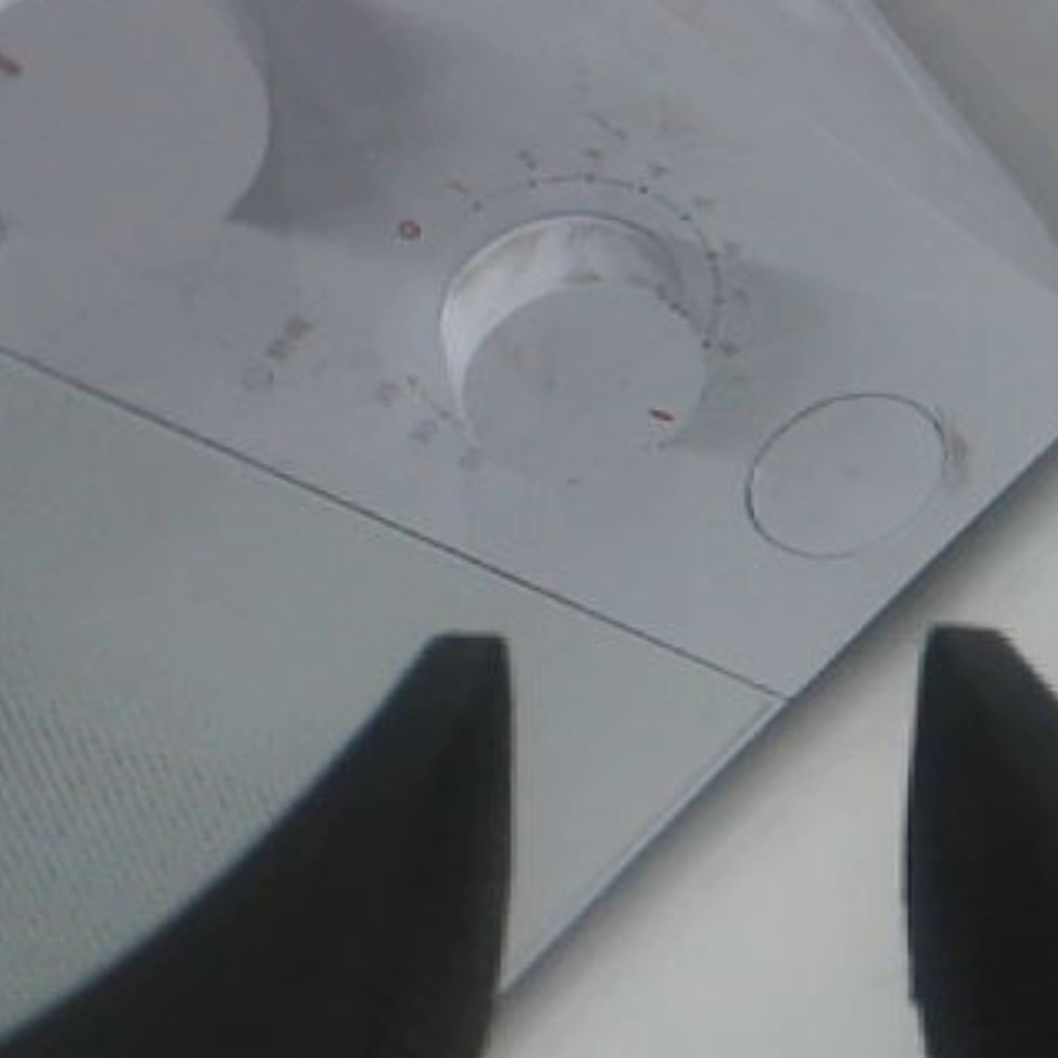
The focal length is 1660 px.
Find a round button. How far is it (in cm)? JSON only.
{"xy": [842, 475], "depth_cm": 28.5}
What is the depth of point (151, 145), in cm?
20.4
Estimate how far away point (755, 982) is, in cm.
31.2
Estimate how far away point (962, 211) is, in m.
0.277
